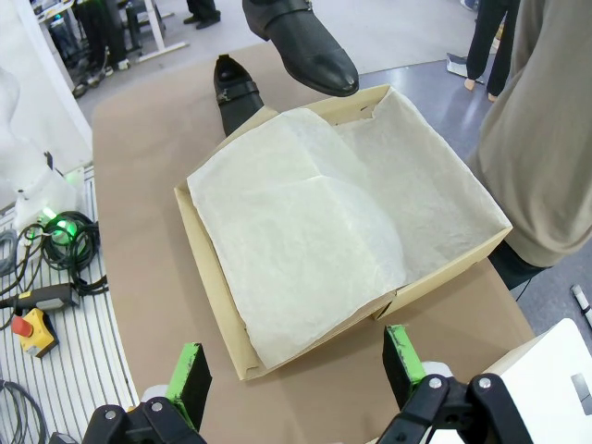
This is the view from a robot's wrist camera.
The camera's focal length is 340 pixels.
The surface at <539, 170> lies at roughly 38.2 cm from the camera.
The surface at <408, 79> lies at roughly 181.6 cm from the camera.
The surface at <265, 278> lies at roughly 38.6 cm from the camera.
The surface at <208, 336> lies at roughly 46.5 cm from the camera.
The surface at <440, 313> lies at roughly 42.2 cm from the camera.
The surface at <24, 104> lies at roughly 109.7 cm from the camera.
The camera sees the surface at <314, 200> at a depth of 37.6 cm.
